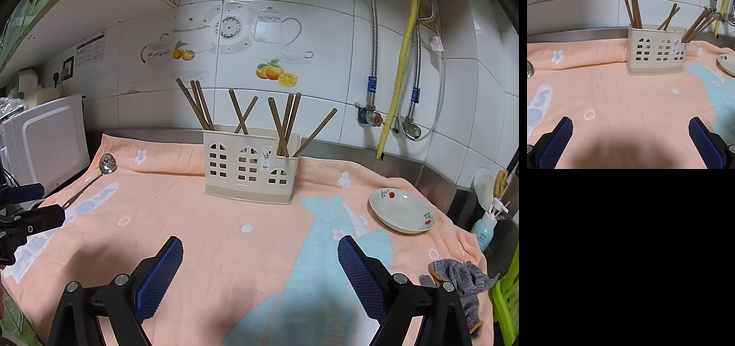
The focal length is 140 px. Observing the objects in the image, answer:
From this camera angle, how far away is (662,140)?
0.858ft

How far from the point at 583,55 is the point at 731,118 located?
18.59 inches

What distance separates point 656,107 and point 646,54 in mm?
157

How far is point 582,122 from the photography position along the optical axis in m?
0.281

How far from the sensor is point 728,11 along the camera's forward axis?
19.49 inches

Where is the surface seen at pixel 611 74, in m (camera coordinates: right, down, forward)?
(-0.058, -0.031, 0.433)

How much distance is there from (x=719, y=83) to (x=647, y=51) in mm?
282

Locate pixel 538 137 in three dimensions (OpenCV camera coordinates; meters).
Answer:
(-0.185, 0.108, 0.232)

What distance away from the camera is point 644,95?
36.6 cm

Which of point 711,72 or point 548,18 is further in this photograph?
point 711,72

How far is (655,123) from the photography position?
0.966 feet

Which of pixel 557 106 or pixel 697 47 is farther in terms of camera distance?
pixel 697 47

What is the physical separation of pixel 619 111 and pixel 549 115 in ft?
0.527

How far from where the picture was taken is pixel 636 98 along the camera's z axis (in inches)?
14.03

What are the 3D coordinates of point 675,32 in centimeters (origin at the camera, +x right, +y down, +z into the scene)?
(12.5, -14.4, 37.5)

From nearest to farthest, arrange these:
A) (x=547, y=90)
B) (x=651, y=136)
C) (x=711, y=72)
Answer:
1. (x=651, y=136)
2. (x=547, y=90)
3. (x=711, y=72)

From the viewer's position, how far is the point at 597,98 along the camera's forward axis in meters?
0.342

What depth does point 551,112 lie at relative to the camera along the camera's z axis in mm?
290

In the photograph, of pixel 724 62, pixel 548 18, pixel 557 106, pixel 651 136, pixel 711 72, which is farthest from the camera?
pixel 724 62

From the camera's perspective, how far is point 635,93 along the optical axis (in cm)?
37.1

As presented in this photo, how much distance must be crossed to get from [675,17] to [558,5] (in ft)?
1.371

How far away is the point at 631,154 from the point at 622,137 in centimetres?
3.8

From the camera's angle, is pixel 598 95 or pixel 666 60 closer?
pixel 598 95
